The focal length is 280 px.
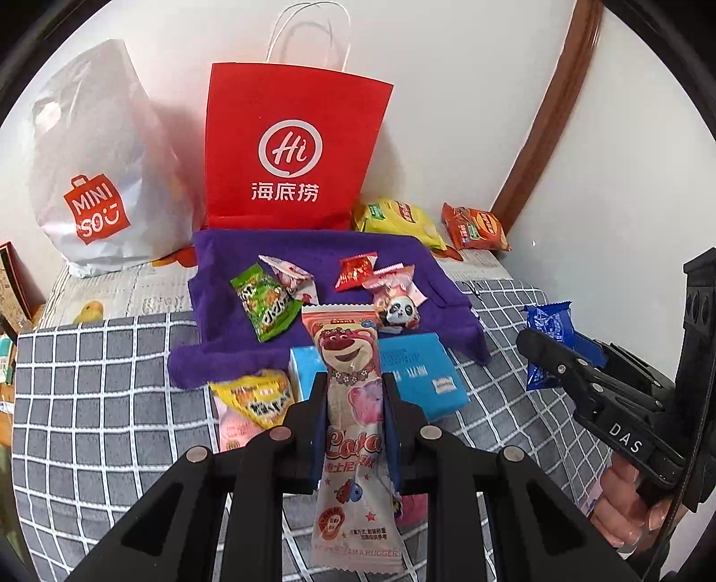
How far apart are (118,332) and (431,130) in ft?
1.993

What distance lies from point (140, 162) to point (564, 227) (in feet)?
2.632

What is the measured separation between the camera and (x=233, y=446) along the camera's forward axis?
7.55 inches

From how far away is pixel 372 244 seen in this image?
0.431 meters

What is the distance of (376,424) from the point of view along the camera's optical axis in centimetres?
9.3

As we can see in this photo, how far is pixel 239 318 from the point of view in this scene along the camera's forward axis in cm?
29.0

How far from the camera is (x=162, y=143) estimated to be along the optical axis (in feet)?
0.786

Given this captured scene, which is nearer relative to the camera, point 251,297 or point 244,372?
point 244,372

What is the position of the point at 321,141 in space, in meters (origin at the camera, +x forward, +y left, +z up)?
(0.309, 0.042, 0.222)

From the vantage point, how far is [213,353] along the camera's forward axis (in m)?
0.222

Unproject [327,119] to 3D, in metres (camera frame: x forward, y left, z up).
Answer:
(0.286, 0.033, 0.243)

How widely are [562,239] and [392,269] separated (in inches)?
19.70

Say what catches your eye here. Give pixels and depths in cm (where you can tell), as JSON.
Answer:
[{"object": "purple towel", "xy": [313, 251], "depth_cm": 39.8}, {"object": "long pink bear snack packet", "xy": [349, 358], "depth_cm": 10.8}, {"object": "green packet", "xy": [264, 305], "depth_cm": 27.6}, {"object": "orange chip bag", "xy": [475, 226], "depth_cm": 56.8}, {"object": "white Miniso bag", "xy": [94, 170]}, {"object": "yellow packet", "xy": [255, 399], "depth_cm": 18.9}]

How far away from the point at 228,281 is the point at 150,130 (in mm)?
226

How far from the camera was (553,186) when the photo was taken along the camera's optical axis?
1.628ft

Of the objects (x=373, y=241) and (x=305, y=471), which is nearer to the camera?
(x=305, y=471)

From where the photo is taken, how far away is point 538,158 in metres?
0.496

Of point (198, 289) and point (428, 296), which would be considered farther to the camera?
point (428, 296)
